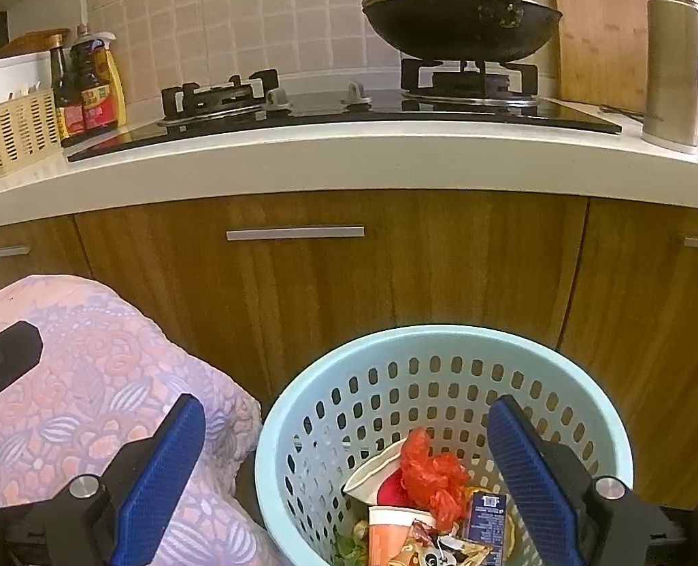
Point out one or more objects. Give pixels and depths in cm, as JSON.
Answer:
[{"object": "cabinets", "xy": [351, 276], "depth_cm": 44.4}, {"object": "cup", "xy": [386, 541], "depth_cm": 34.3}, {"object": "red bag", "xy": [430, 476], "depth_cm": 38.1}, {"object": "basket", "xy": [277, 465], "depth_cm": 26.4}, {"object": "blue carton", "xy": [487, 533], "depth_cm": 34.0}]

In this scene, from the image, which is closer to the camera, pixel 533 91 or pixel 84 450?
pixel 84 450

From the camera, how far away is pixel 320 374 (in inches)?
13.45

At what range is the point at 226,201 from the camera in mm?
414

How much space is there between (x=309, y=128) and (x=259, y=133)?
0.171 feet

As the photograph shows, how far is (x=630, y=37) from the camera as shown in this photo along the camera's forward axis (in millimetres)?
651

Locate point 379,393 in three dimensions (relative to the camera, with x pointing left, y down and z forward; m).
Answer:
(-0.030, 0.106, 0.392)

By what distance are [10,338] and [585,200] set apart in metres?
0.448

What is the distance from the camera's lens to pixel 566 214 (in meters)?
0.375

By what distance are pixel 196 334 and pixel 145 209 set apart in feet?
0.578

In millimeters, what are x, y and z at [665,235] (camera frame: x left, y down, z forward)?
(-348, -56, 365)

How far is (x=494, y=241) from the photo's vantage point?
0.402 meters

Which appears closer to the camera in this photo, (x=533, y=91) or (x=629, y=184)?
(x=629, y=184)

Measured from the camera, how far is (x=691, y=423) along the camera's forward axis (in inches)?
19.57

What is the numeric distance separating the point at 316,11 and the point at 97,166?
2.105 ft

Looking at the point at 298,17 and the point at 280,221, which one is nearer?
the point at 280,221

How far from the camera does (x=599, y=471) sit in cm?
24.6

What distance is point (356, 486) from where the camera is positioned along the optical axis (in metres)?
0.401
